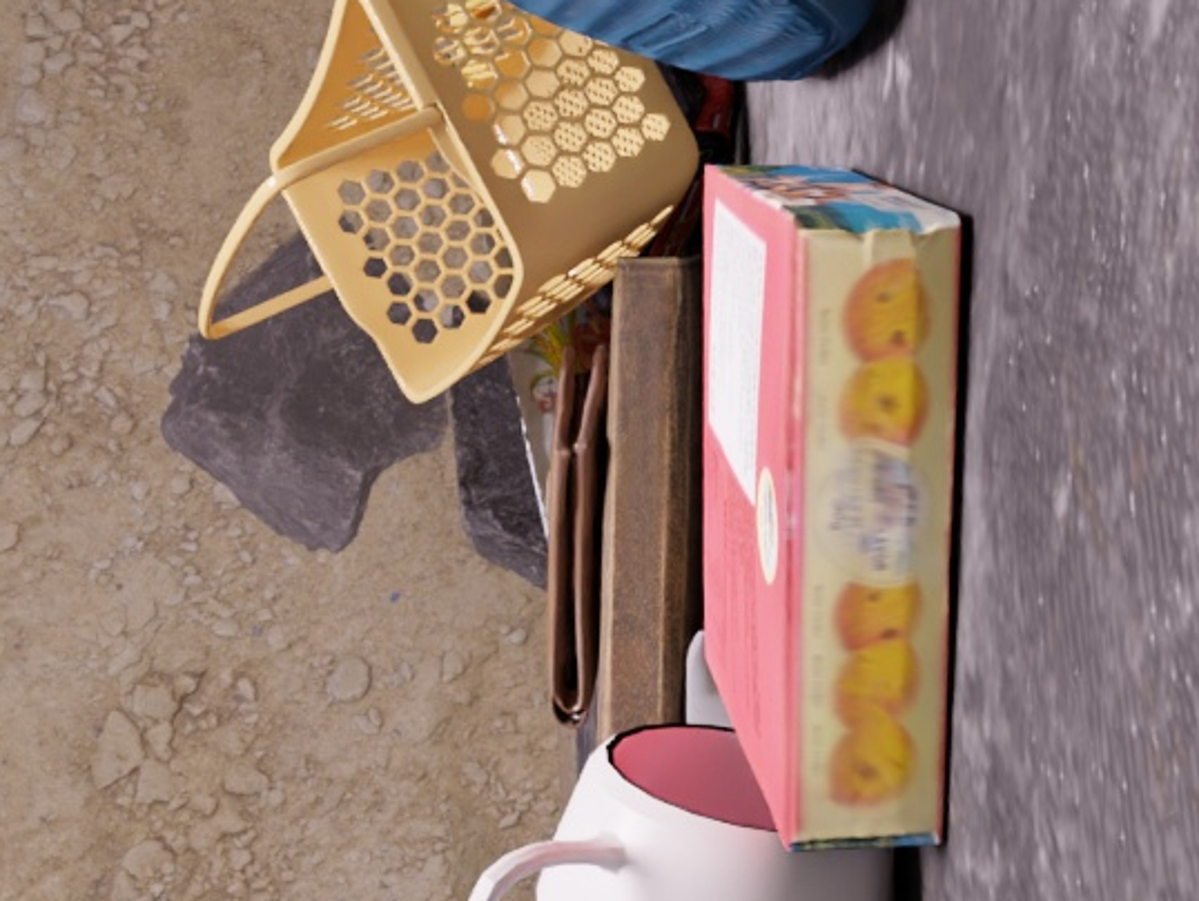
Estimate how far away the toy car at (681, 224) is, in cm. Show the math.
Opposite edges: (671, 68), (589, 303)
Real span ≈ 10.5 cm
Span in pixels = √((671 − 589)² + (303 − 68)²) = 249 px
Focal length ≈ 2040 px
Depth = focal length × real span ÷ span in pixels = 2040 × 10.5 ÷ 249 = 86.0 cm
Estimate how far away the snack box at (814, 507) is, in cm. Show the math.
Opposite edges: (831, 170), (831, 848)
Real span ≈ 16.7 cm
Span in pixels = 848 − 170 = 678 px
Depth = focal length × real span ÷ span in pixels = 2040 × 16.7 ÷ 678 = 50.2 cm
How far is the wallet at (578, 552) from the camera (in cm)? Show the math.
Opposite edges: (590, 345), (573, 724)
Real span ≈ 14.6 cm
Span in pixels = √((590 − 573)² + (724 − 345)²) = 379 px
Depth = focal length × real span ÷ span in pixels = 2040 × 14.6 ÷ 379 = 78.6 cm
